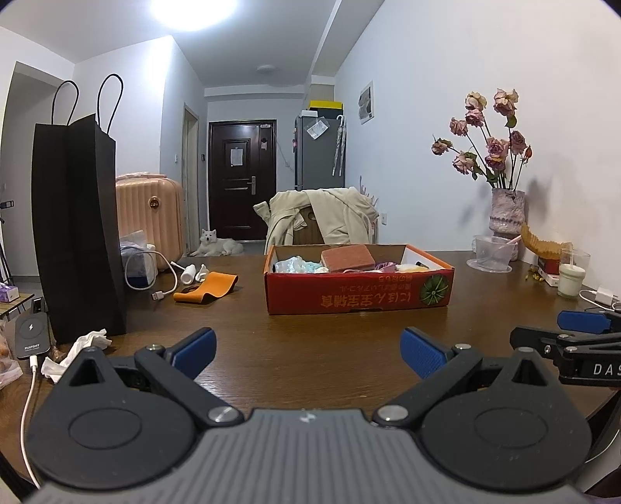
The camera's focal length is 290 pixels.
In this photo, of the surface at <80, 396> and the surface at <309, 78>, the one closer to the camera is the surface at <80, 396>.
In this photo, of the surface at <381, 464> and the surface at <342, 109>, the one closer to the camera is the surface at <381, 464>.
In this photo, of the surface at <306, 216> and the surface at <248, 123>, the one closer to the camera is the surface at <306, 216>.
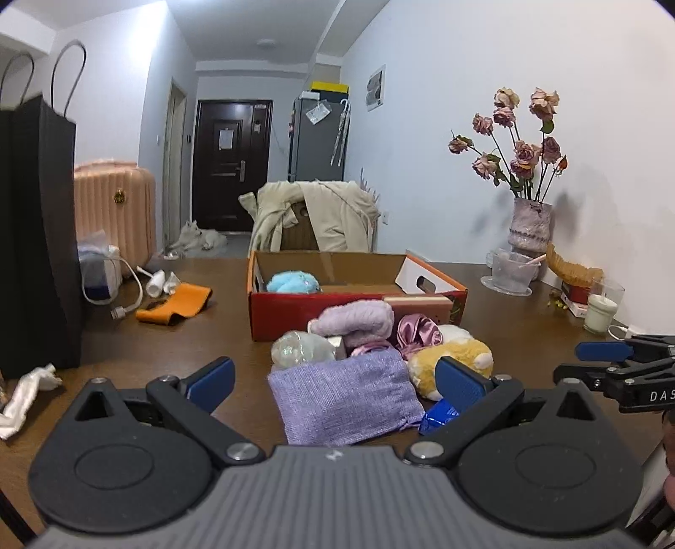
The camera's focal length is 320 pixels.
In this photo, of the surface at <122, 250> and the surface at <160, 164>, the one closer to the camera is the surface at <122, 250>.
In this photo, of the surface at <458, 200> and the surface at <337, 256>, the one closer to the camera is the surface at <337, 256>.
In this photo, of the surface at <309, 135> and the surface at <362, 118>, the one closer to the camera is the surface at <362, 118>.
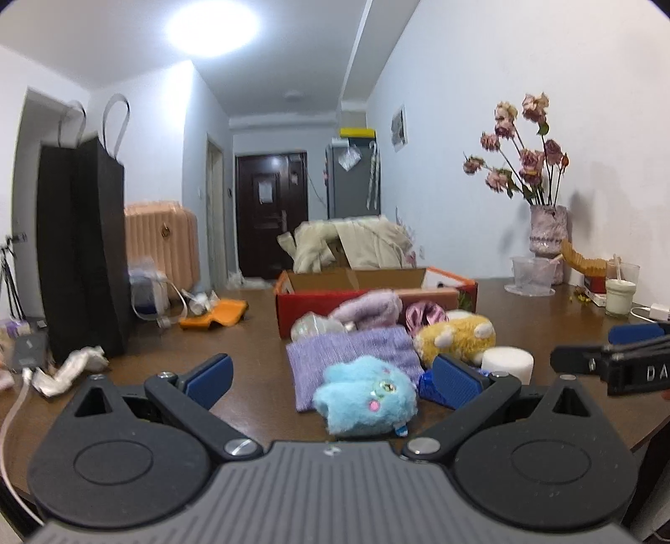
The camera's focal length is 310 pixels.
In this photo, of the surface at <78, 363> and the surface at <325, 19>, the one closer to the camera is the surface at <78, 363>.
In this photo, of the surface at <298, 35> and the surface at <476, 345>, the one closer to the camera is the surface at <476, 345>.
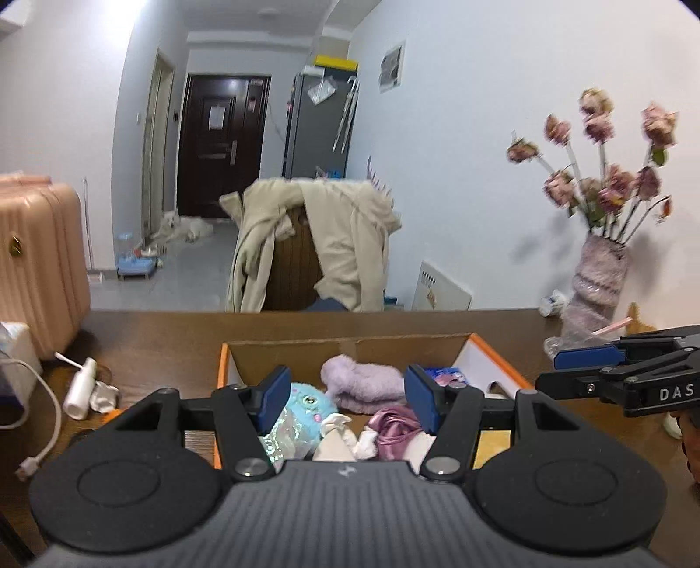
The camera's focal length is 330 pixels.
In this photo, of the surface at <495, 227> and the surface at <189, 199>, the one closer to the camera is the surface at <495, 227>.
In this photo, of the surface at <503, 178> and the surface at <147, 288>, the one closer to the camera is the surface at <503, 178>.
